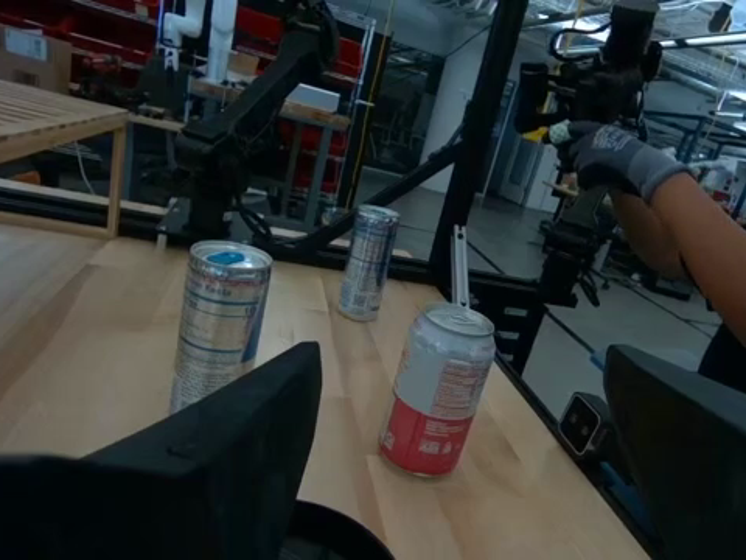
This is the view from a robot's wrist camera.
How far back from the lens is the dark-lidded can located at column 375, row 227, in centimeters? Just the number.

59.9

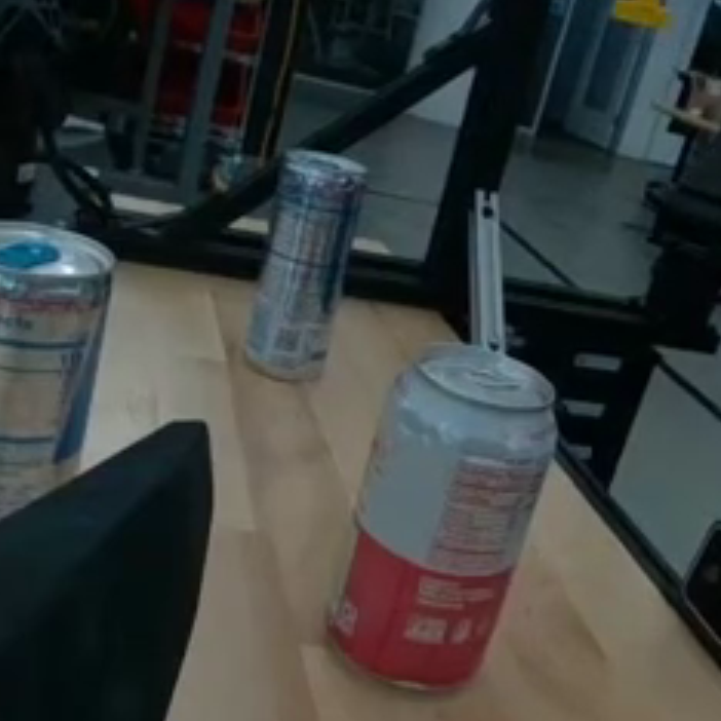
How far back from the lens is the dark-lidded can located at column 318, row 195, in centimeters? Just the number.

59.9

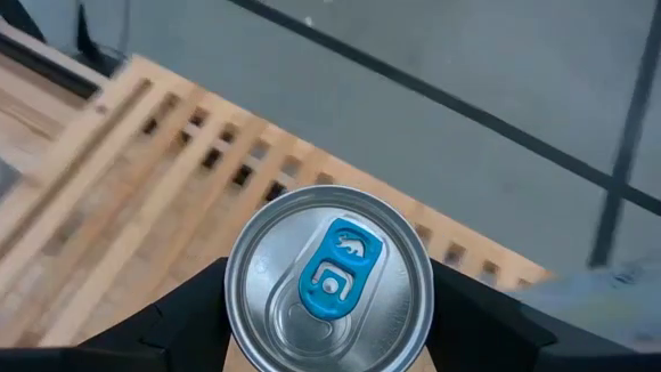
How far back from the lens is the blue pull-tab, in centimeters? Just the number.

9.1

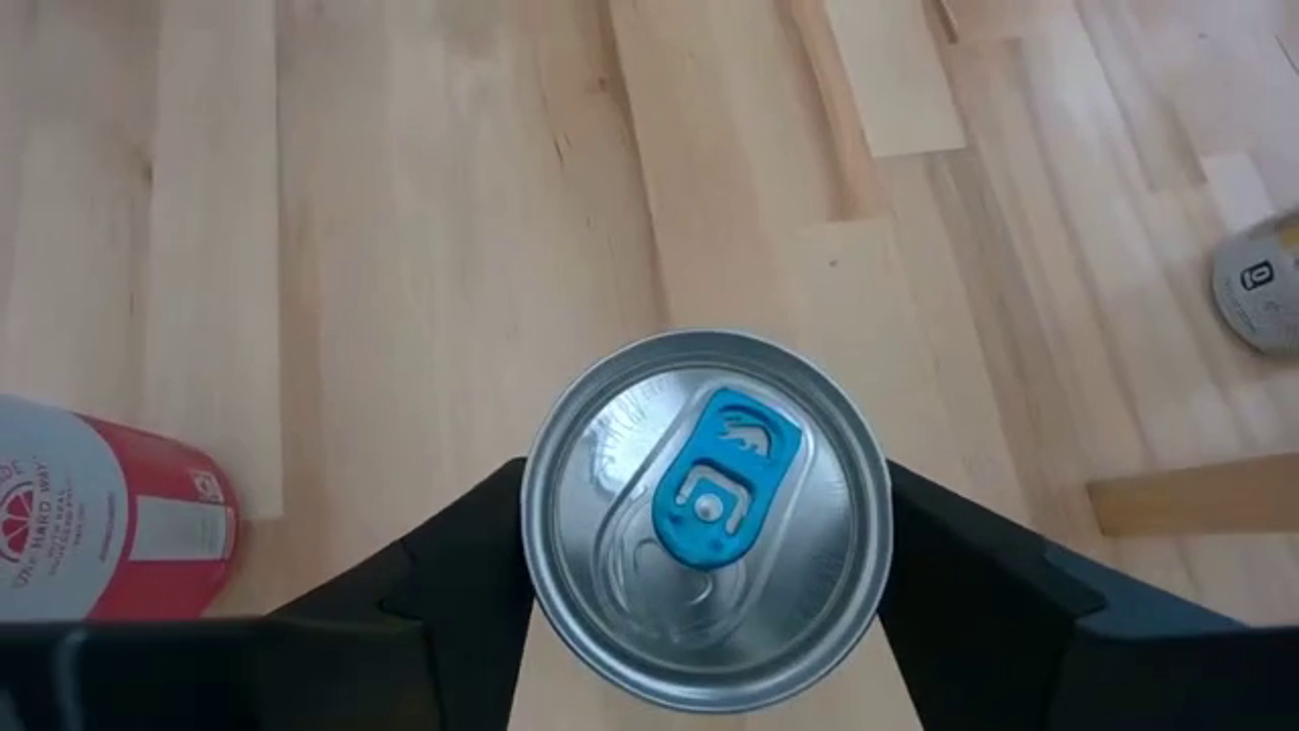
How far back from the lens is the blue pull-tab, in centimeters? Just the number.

9.1

